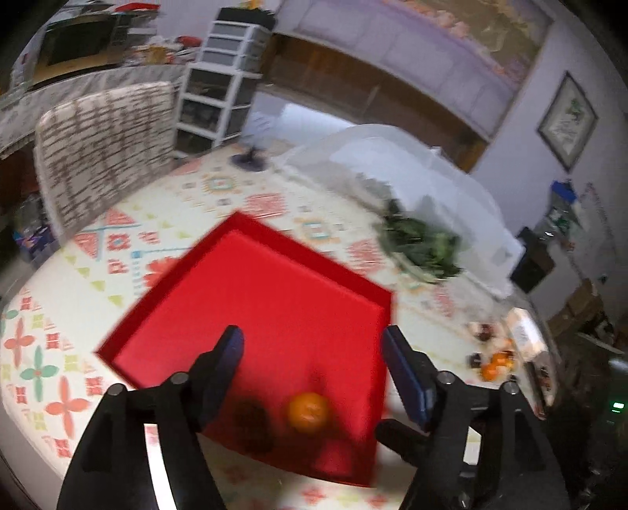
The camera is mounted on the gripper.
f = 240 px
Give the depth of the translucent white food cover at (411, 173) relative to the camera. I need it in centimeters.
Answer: roughly 56.0 centimeters
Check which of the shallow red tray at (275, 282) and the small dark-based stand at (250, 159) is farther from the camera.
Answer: the small dark-based stand
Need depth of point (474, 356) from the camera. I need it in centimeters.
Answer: roughly 30.3 centimeters
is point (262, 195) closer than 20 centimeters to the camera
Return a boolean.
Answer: false
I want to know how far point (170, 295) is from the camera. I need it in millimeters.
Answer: roughly 204 millimeters
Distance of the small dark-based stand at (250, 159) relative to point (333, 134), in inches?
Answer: roughly 7.4 inches
